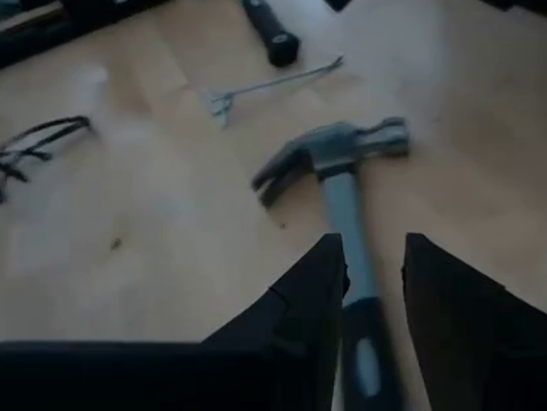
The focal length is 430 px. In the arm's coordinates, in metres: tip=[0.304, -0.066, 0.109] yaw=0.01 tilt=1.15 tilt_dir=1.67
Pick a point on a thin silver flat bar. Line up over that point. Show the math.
Thin silver flat bar: at (277, 85)
Where the gripper would land: (402, 380)
Error right in the picture ≈ -0.081 m
Error up in the picture ≈ 0.266 m
Picture right, in the arm's axes = (cos(yaw), sin(yaw)) = (cos(0.01), sin(0.01)) = (1.000, 0.010)
Picture up, in the arm's axes = (-sin(yaw), cos(yaw)) = (-0.010, 1.000)
Move = error right × picture right + error up × picture up = -0.081 × (1.000, 0.010) + 0.266 × (-0.010, 1.000) = (-0.084, 0.265) m
Goal = tip + move = (0.304, -0.066) + (-0.084, 0.265) = (0.220, 0.199) m
Distance to move = √((-0.084)² + 0.265²) = 0.278 m
Already lined up (within 0.02 m)? 0.278 ≥ 0.02, so no
